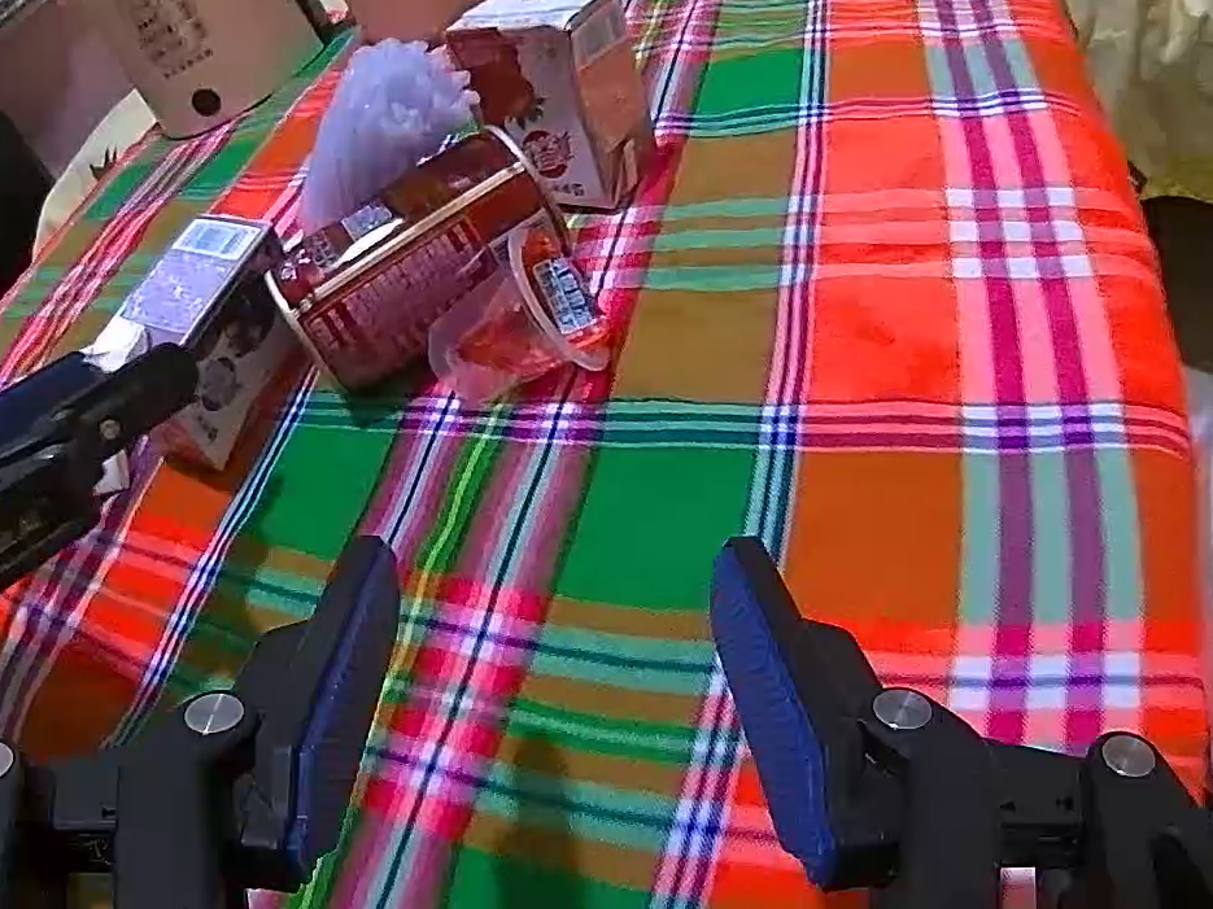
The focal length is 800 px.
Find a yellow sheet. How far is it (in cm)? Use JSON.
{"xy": [1190, 30], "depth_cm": 38.9}
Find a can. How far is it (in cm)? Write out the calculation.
Pixel: (361, 288)
Opposite edges: (299, 337), (543, 184)
Apparent size = √((543 - 299)² + (337 - 184)²) = 288 px
Physical size ≈ 8.4 cm
Depth = focal length · physical size / apparent size = 800 · 8.4 / 288 = 23.3 cm
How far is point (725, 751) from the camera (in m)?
0.15
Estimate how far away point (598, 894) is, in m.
0.13
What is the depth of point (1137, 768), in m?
0.06
